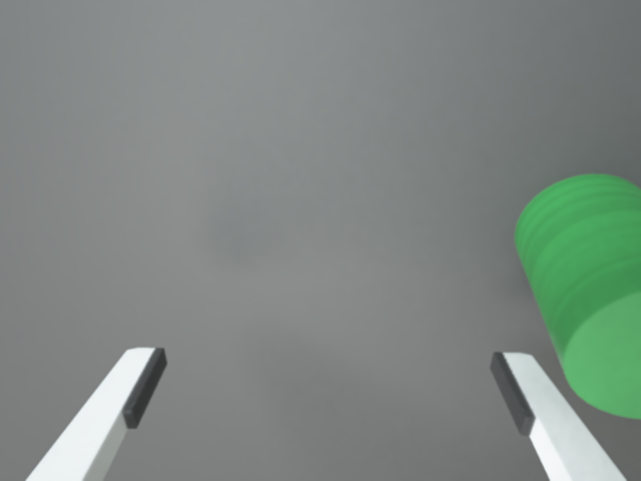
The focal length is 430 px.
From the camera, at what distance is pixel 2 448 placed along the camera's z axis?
0.810 feet

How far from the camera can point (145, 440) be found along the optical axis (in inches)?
8.43

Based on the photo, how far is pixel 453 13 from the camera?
0.319 feet

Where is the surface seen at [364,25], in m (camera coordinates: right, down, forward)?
(0.010, -0.051, 0.102)

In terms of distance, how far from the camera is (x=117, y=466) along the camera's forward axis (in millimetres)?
233

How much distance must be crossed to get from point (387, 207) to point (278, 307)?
0.055 meters

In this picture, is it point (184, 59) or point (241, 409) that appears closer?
point (184, 59)

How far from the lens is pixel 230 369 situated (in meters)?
0.174

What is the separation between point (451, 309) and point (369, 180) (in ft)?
0.169

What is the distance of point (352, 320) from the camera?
0.149 meters

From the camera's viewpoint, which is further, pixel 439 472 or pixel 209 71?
pixel 439 472

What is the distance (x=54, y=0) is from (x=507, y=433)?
203 mm

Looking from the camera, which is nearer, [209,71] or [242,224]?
[209,71]

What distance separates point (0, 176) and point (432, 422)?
0.592 feet

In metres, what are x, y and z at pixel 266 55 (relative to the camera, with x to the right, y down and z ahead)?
(-0.014, -0.047, 0.109)

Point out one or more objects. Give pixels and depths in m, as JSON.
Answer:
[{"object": "cylinder", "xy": [589, 284], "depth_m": 0.081}]

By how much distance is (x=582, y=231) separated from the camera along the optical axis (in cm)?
9.2

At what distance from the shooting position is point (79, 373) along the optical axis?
0.640ft
